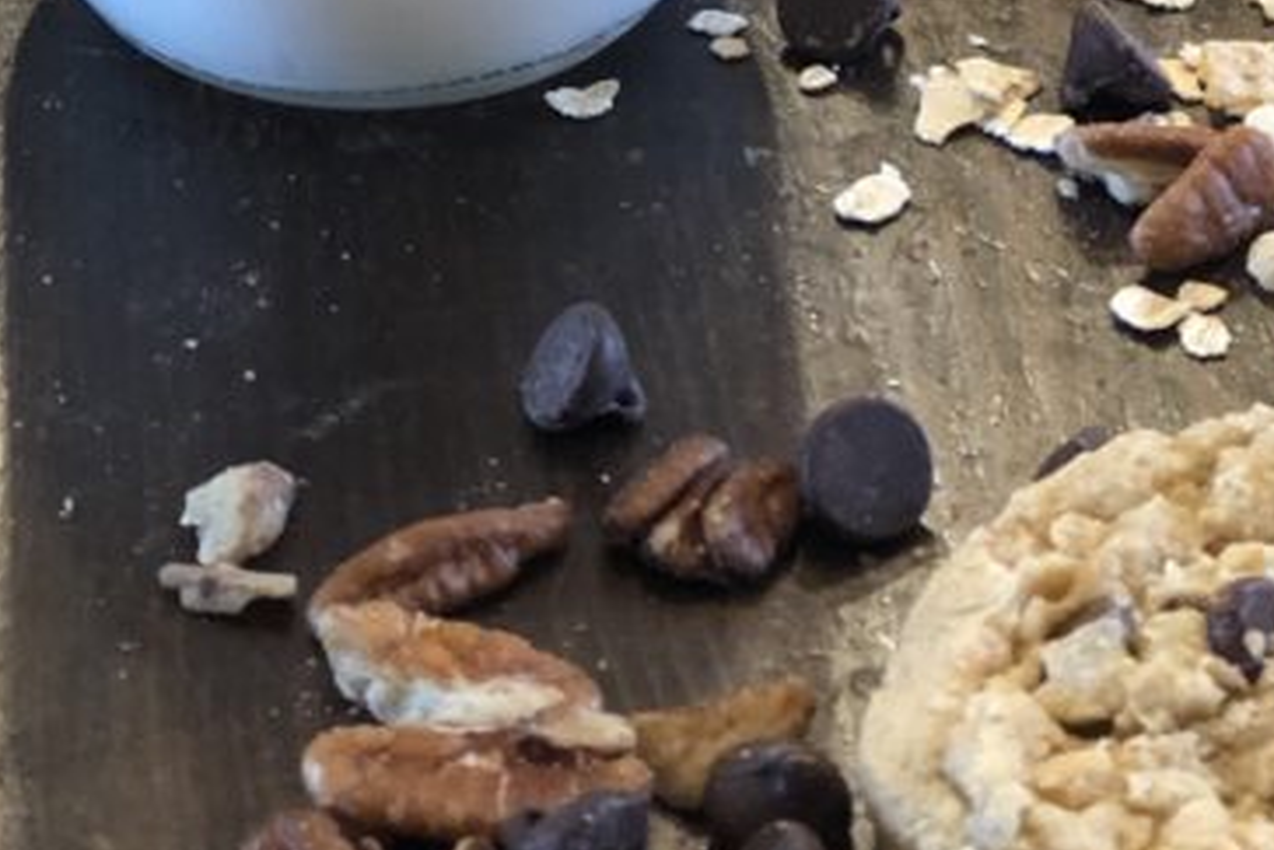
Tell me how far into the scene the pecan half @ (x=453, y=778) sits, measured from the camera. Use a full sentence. The distance between the camera and the pecan half @ (x=453, y=778) comes out to 44.8 cm.
